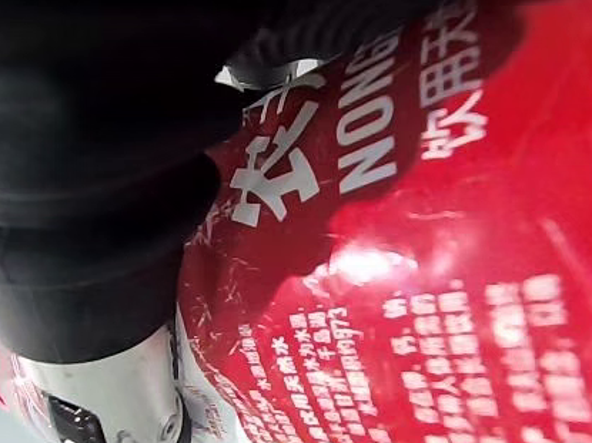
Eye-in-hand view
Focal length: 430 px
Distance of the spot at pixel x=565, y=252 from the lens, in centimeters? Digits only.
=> 4.0
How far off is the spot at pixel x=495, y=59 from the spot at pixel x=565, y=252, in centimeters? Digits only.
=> 2.1
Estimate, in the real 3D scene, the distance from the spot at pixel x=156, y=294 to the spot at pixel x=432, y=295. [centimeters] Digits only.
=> 4.0
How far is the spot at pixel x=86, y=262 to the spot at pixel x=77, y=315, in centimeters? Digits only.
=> 1.2
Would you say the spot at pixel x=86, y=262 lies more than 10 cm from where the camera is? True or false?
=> false
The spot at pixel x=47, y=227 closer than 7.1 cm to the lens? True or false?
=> true
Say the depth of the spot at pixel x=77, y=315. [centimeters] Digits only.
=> 5.9
